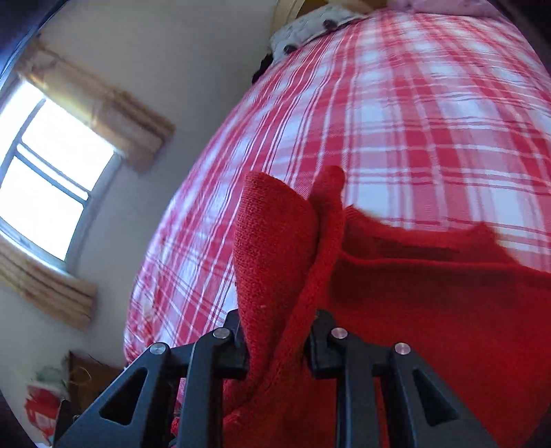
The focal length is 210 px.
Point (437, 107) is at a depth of 182 mm.
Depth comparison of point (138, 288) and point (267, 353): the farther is point (138, 288).
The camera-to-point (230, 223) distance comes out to 328 mm.
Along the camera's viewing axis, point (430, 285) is 128 mm out.
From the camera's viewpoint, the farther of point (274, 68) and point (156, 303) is point (274, 68).
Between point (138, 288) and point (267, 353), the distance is 596 mm.
